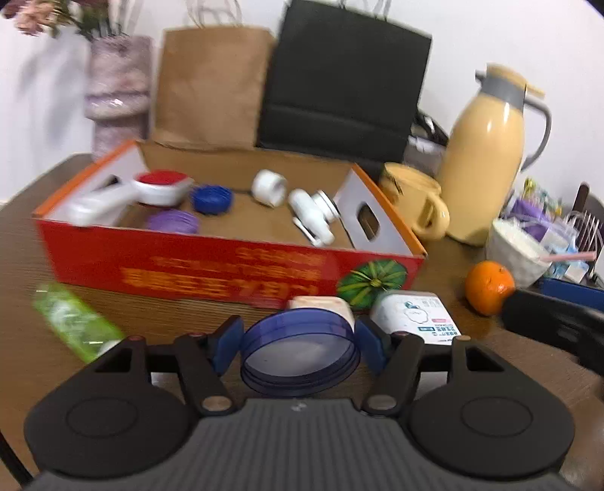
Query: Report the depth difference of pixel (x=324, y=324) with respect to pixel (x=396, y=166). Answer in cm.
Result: -29.3cm
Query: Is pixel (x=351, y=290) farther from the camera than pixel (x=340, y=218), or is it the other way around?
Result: pixel (x=340, y=218)
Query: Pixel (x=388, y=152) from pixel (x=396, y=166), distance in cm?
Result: 5.3cm
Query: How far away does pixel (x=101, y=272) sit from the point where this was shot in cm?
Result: 18.8cm
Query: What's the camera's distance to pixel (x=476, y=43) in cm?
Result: 42.1cm
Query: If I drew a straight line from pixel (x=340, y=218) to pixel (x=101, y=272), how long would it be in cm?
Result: 30.7cm
